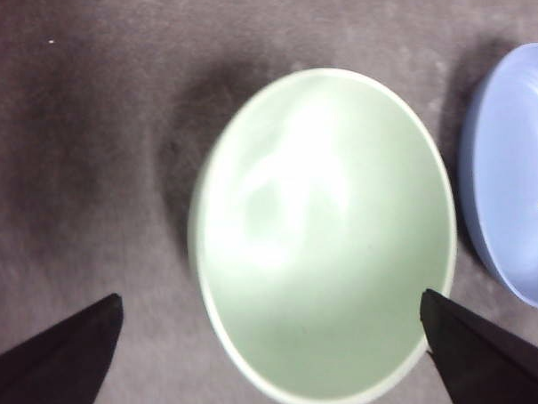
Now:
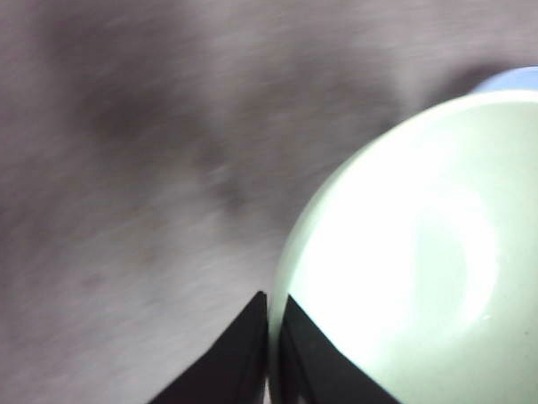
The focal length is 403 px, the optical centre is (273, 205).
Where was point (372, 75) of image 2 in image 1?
[427, 20]
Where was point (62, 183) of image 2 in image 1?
[148, 38]
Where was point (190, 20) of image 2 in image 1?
out of view
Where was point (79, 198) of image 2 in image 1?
[164, 60]
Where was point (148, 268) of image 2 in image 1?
hidden
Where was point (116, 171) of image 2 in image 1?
[204, 42]
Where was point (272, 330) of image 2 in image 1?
on the gripper
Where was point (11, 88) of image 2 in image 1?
out of view
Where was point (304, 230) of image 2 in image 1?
moved
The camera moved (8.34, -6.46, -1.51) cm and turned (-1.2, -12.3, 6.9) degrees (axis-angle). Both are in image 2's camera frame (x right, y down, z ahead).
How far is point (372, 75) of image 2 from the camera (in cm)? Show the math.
Same point in image 1: (427, 20)
Lens distortion: small
With the camera's turn undone = (427, 20) rotated by (1.2, 12.3, -6.9) degrees = (511, -36)
Disparity in x = 511 − 372 = 139 px
Pixels from centre = 511 − 273 = 238 px
Depth = (focal length × move right − pixels from centre × move ahead) ÷ disparity = (403 × 8.34 − 238 × (-1.51)) ÷ 139 = (3361.02 − (-359.38)) ÷ 139 = 3720.4 ÷ 139 = 26.8 cm
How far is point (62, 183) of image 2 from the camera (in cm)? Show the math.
Same point in image 1: (148, 38)
Lens distortion: small
With the camera's turn undone = (148, 38) rotated by (1.2, 12.3, -6.9) degrees = (219, 47)
Disparity in x = 219 − 62 = 157 px
Pixels from centre = 219 − 273 = -54 px
Depth = (focal length × move right − pixels from centre × move ahead) ÷ disparity = (403 × 8.34 − (-54) × (-1.51)) ÷ 157 = (3361.02 − 81.54) ÷ 157 = 3279.48 ÷ 157 = 20.9 cm
